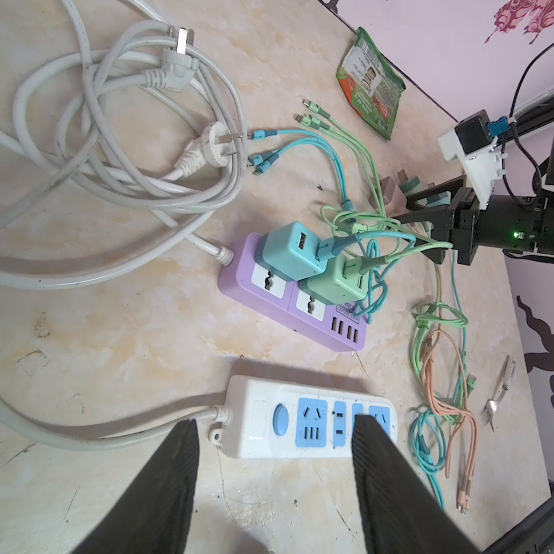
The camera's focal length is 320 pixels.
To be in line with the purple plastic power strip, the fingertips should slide 2.7 inches to the right.
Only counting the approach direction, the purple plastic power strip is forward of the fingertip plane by 7.2 inches.
